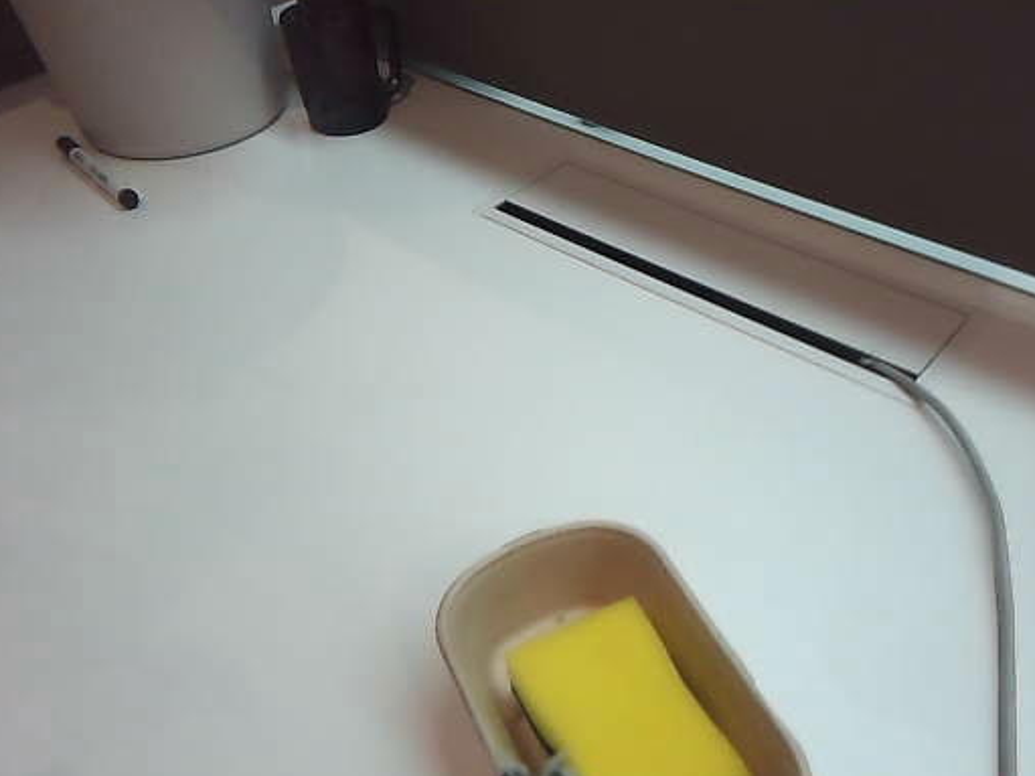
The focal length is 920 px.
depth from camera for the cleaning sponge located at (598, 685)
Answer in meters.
Approximately 0.408 m.
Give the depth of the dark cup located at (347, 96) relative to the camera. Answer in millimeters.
I'd say 829 mm.
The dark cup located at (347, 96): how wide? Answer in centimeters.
Looks like 9.2 cm.
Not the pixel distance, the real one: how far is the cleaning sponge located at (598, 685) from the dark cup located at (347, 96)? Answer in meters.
Roughly 0.633 m in a straight line.
